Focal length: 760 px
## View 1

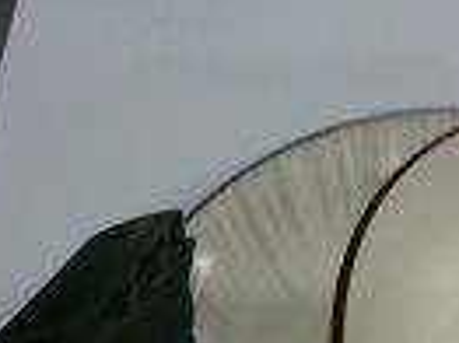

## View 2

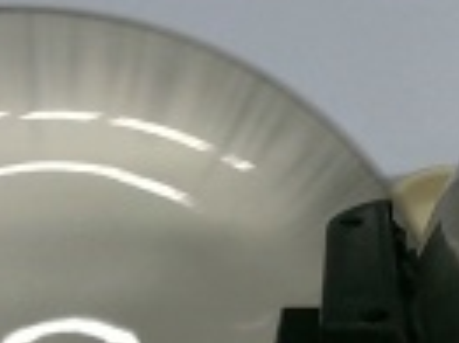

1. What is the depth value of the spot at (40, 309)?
196mm
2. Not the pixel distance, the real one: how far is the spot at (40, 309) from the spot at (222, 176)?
61mm
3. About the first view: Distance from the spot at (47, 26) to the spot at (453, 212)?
156mm
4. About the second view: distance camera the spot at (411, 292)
95mm
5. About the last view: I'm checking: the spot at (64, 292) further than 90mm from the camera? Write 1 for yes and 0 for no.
1
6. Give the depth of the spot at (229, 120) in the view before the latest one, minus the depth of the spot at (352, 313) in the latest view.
143mm
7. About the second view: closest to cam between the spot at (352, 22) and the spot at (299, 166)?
The spot at (299, 166)
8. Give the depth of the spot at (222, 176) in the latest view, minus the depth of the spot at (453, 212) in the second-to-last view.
82mm
